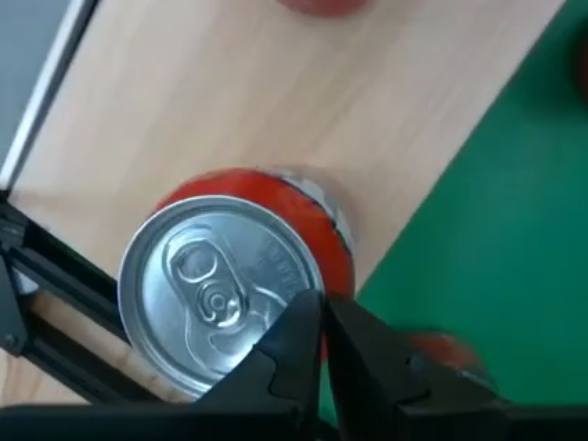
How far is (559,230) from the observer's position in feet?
0.816

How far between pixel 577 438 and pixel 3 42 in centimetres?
146.0

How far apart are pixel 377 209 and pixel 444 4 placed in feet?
0.318

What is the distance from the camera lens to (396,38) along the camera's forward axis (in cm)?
20.9

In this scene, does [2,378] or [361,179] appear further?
[2,378]

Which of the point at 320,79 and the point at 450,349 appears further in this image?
the point at 450,349

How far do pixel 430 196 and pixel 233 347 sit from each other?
0.575 ft

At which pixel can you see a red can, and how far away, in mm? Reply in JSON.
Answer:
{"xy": [230, 291], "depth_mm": 117}

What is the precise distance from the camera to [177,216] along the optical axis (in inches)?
4.64

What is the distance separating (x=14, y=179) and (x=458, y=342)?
0.287 m

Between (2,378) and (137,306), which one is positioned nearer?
(137,306)

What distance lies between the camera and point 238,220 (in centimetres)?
11.5

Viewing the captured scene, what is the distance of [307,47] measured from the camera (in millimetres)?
215

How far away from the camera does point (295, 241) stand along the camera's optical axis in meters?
0.113

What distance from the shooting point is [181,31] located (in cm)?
22.4

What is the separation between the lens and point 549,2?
7.80 inches

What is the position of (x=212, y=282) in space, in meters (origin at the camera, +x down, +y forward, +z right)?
(0.016, 0.118, -0.022)

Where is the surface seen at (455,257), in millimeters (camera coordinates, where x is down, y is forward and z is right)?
(22, 259, 93)
